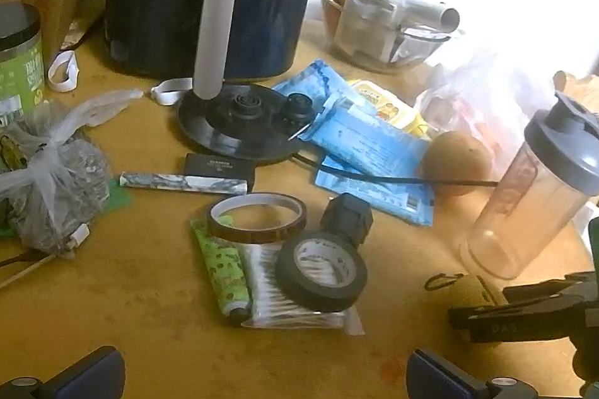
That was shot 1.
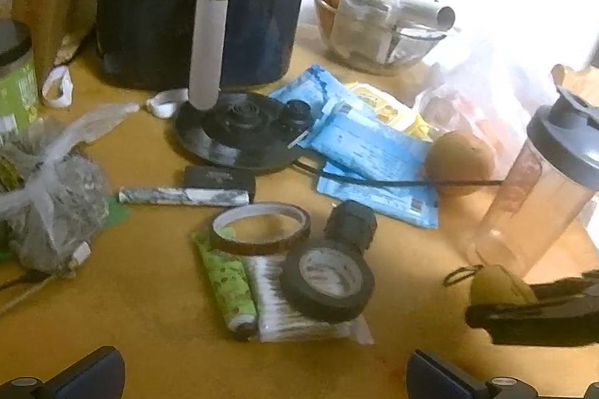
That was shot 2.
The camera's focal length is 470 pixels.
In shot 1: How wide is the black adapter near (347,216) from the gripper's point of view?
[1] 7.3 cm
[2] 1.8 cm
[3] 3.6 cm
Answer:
[3] 3.6 cm
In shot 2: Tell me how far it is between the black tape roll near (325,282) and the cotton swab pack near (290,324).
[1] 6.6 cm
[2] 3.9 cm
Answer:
[2] 3.9 cm
